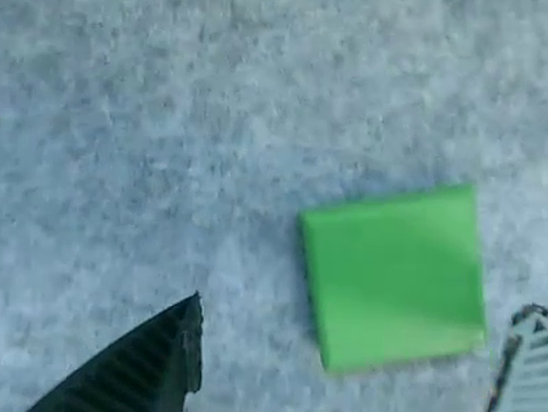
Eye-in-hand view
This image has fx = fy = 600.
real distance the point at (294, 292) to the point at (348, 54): 5 centimetres
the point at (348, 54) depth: 12 centimetres
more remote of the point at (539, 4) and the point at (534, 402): the point at (539, 4)
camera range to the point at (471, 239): 12 centimetres
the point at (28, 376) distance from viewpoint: 14 centimetres
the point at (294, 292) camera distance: 13 centimetres
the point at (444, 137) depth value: 13 centimetres
